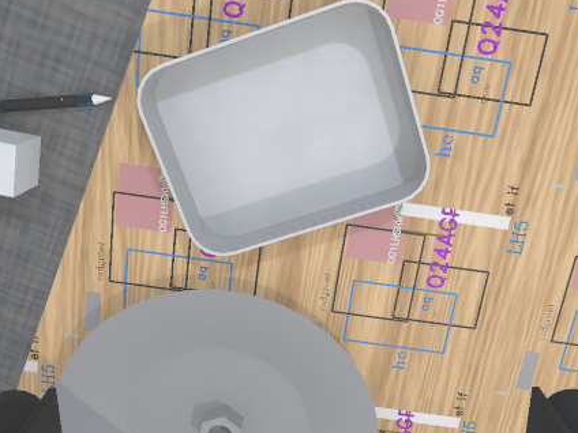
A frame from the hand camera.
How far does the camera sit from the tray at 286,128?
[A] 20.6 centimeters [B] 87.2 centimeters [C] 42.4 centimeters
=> C
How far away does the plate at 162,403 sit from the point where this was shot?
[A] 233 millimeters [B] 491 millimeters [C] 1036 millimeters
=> B
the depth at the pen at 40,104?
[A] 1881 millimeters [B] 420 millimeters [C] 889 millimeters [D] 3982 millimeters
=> B
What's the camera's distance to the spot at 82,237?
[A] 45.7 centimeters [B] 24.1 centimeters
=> A
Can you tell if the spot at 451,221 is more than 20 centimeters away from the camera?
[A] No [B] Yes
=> B
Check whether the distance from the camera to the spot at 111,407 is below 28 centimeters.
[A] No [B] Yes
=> A
